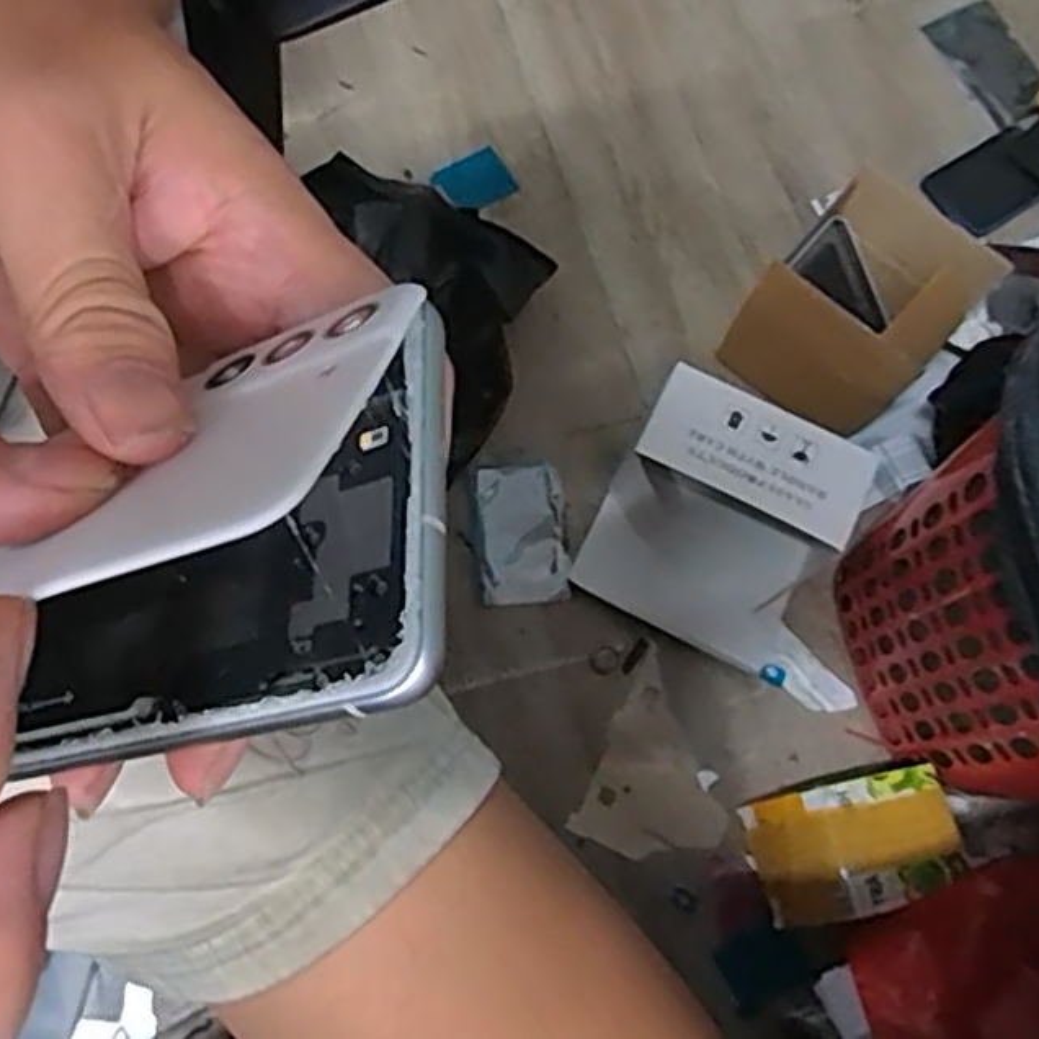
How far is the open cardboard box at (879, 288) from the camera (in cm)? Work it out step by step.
Endpoints: (936, 209), (772, 403)
Real size ≈ 22.7 cm
Size in the image = √((936 - 772)² + (403 - 209)²) = 254 px
Focal length ≈ 1020 px
Depth = focal length · real size / size in the image = 1020 · 22.7 / 254 = 91.2 cm
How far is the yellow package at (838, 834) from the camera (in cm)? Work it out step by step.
Endpoints: (757, 876), (952, 810)
Real size ≈ 16.3 cm
Size in the image = √((952 - 757)² + (876 - 810)²) = 206 px
Depth = focal length · real size / size in the image = 1020 · 16.3 / 206 = 80.7 cm
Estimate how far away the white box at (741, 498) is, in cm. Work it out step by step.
Endpoints: (781, 409), (668, 634)
Real size ≈ 21.5 cm
Size in the image = √((781 - 668)² + (634 - 409)²) = 252 px
Depth = focal length · real size / size in the image = 1020 · 21.5 / 252 = 87.0 cm
